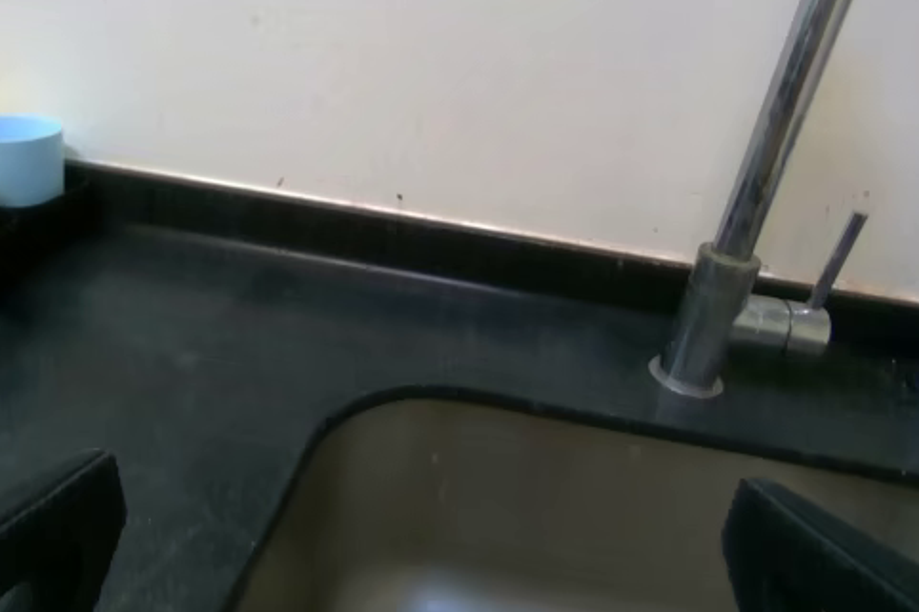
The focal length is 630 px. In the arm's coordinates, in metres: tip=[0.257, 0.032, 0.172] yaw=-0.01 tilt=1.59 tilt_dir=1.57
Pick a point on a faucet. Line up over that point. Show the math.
Faucet: pixel (771, 159)
Spot straight below the gripper: below the image
Offset right in the image ≈ 0.185 m
Offset up in the image ≈ 0.265 m
Image right, in the arm's axes = (cos(yaw), sin(yaw)) = (cos(-0.01), sin(-0.01)) = (1.000, -0.010)
Image up, in the arm's axes = (-sin(yaw), cos(yaw)) = (0.010, 1.000)
Move = offset right · image right + offset up · image up = 0.185 · (1.000, -0.010) + 0.265 · (0.010, 1.000) = (0.188, 0.263) m
Goal = tip + move = (0.257, 0.032) + (0.188, 0.263) = (0.445, 0.295) m
Distance to move = √(0.188² + 0.263²) = 0.323 m
Lined up to begin with (within 0.02 m)? 0.323 ≥ 0.02, so no
